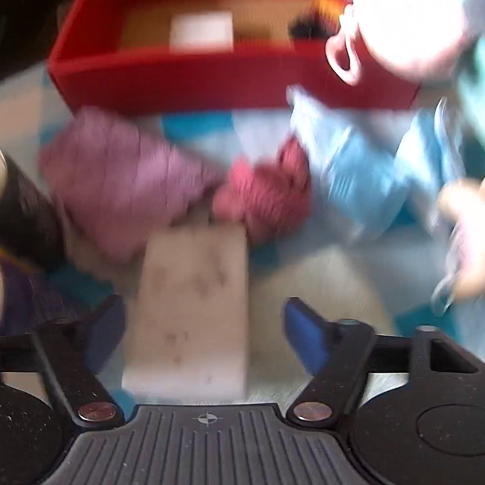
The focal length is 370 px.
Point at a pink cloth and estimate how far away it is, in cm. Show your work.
Location: (122, 184)
Opposite edges: (71, 220), (159, 137)
Apparent size = sqrt((159 - 71)^2 + (220 - 137)^2) = 121 px
Actual size ≈ 8.6 cm
Depth = focal length * actual size / apparent size = 370 * 8.6 / 121 = 26.3 cm
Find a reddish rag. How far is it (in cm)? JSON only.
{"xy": [269, 197], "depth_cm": 19.6}
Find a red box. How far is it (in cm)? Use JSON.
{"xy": [147, 80], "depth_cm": 24.4}
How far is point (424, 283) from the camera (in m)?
0.212
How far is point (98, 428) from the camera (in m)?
0.057
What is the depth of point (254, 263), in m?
0.229
